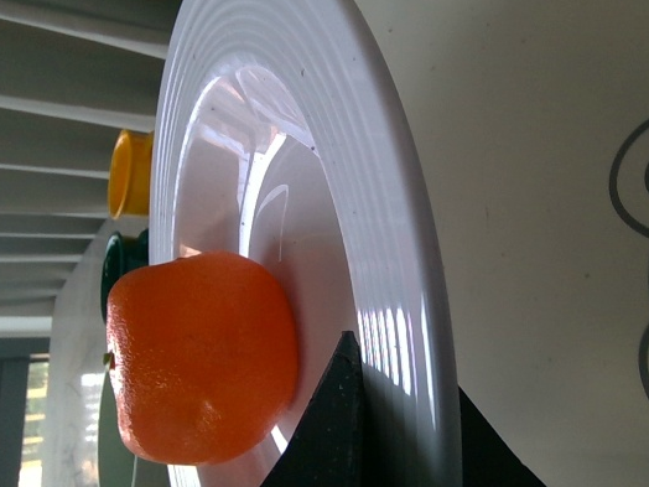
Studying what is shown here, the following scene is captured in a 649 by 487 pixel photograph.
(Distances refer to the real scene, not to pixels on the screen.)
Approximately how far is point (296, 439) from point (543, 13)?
15.5 centimetres

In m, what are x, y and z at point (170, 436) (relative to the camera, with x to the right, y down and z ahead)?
(-0.045, 0.057, 0.146)

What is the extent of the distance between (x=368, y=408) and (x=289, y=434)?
0.096 meters

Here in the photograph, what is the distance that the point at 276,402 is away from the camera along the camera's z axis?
15.9cm

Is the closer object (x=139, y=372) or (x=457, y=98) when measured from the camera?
(x=139, y=372)

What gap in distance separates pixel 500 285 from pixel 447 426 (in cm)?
10.8

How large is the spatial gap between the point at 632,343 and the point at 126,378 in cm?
14.1

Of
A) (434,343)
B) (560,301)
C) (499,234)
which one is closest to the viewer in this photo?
(434,343)

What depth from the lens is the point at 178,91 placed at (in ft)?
0.612

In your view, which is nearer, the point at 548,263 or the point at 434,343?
the point at 434,343

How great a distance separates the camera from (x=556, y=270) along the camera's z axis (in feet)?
0.479

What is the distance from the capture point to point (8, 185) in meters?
0.667

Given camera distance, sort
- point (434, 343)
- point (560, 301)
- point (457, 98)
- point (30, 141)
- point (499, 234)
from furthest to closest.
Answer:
point (30, 141)
point (457, 98)
point (499, 234)
point (560, 301)
point (434, 343)

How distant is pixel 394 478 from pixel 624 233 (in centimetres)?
9.8

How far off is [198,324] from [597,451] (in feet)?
0.384

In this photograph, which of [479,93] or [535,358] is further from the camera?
[479,93]

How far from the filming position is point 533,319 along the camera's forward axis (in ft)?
0.495

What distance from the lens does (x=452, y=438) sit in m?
0.064

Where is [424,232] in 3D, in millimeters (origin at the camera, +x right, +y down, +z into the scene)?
(13, -1, 63)

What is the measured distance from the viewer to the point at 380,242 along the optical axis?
7.3 cm

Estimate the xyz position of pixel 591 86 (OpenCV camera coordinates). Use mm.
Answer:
(79, -47, 141)

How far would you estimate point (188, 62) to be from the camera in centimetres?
17.1

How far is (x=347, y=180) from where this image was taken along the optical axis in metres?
0.082
